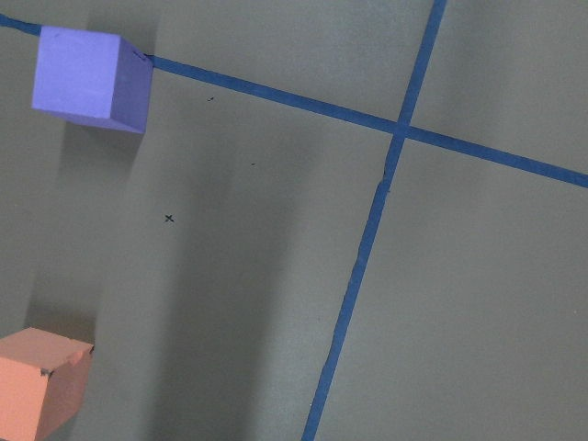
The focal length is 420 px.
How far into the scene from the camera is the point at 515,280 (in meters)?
0.350

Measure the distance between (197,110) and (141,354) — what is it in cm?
21.6

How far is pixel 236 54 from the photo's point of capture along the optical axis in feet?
1.168

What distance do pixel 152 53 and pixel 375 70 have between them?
0.619 feet

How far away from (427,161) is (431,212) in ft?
0.140

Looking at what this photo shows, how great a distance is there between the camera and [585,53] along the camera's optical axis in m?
0.341

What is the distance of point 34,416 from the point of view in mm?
307

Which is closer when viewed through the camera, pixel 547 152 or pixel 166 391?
pixel 547 152

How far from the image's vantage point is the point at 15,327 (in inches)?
14.74

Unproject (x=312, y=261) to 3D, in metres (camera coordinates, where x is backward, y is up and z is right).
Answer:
(-0.359, -0.036, 0.016)

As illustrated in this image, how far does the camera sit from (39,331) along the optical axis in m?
0.369

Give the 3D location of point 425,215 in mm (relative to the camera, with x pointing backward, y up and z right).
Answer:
(-352, 3, 109)

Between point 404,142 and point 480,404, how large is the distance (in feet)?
0.750

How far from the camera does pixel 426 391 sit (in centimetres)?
35.7

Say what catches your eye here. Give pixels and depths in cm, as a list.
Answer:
- purple block (89,78): 30.3 cm
- orange block (36,387): 30.8 cm

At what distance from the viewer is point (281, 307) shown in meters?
0.361
